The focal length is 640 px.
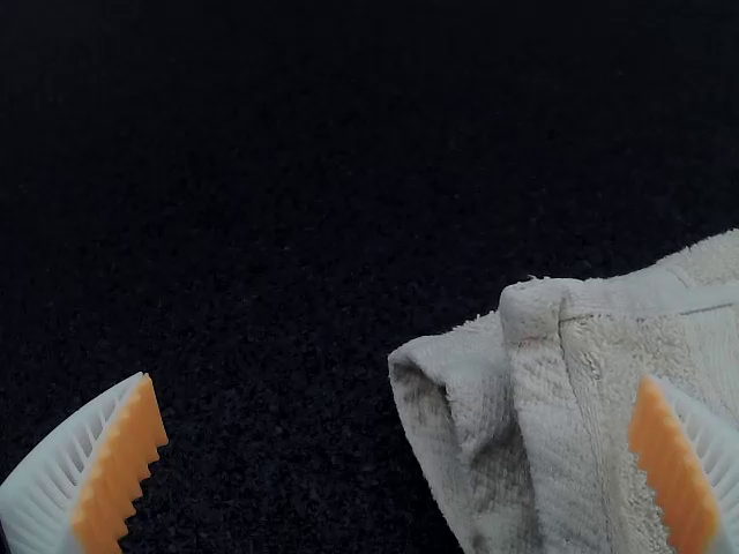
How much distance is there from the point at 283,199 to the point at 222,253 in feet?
0.10

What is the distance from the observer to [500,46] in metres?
0.30

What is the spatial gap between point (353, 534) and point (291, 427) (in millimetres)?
35

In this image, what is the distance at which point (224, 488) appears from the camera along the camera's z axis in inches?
6.06

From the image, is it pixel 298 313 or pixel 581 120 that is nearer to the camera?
pixel 298 313

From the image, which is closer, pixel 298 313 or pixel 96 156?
pixel 298 313

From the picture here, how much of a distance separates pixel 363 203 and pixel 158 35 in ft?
0.65

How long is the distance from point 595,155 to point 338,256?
0.12 m

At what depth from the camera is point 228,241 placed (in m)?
0.21

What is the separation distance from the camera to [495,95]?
10.65 inches

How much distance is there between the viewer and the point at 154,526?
0.14m

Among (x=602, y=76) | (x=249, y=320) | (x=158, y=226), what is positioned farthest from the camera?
(x=602, y=76)

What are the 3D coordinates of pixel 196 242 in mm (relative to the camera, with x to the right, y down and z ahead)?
(-71, -16, 210)

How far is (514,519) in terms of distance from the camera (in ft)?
0.45

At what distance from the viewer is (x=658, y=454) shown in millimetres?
104

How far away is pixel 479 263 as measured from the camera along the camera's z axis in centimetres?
20.5

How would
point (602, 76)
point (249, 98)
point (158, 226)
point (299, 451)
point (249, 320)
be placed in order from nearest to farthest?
point (299, 451)
point (249, 320)
point (158, 226)
point (249, 98)
point (602, 76)

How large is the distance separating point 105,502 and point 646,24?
377 millimetres

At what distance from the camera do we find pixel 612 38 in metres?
0.32

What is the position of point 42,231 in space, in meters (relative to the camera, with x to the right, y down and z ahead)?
(-0.144, -0.023, 0.214)

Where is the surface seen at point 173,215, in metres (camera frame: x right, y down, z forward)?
(-0.084, -0.027, 0.219)

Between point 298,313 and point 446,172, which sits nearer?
point 298,313

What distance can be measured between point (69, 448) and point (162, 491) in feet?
0.23
